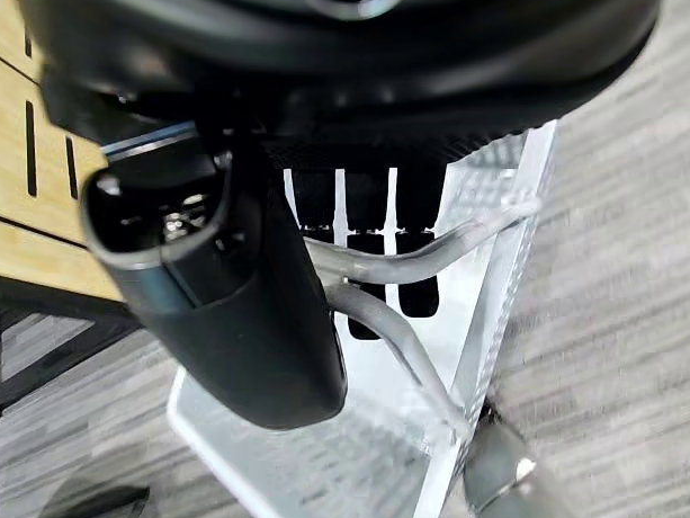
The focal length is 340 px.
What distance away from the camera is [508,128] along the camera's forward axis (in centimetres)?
6.7

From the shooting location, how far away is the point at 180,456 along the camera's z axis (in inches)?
29.85

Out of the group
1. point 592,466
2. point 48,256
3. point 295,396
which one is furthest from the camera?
point 48,256

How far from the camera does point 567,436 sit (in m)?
0.50

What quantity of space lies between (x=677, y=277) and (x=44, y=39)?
28.38 inches

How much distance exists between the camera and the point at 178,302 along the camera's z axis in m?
0.06

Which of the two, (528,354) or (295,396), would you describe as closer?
(295,396)

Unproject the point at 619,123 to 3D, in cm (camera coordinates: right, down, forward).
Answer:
(48.1, -23.7, 61.7)

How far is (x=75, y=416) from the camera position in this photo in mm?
917

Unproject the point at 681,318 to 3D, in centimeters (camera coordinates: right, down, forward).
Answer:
(49.3, 8.7, 50.2)

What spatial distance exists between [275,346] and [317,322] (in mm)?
11

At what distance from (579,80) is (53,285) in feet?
3.04

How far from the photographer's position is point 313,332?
0.241 feet

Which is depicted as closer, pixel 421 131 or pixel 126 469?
pixel 421 131

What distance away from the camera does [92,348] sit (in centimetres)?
95.6

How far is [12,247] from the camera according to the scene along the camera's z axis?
660mm

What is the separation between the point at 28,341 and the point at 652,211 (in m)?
1.68
